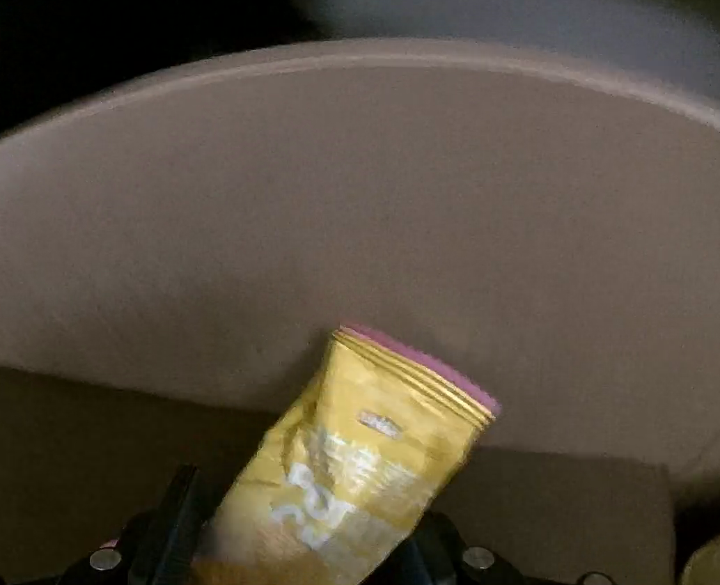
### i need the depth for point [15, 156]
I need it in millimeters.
77 mm

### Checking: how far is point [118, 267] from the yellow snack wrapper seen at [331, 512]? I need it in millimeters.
83 mm

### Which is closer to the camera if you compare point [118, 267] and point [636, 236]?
point [636, 236]

